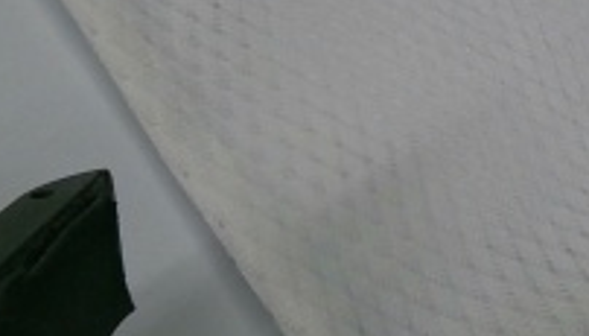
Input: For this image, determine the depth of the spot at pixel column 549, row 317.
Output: Roughly 5.5 inches
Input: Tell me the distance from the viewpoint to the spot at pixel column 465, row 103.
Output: Roughly 6.2 inches
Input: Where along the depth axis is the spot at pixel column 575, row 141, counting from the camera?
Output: Roughly 6.3 inches
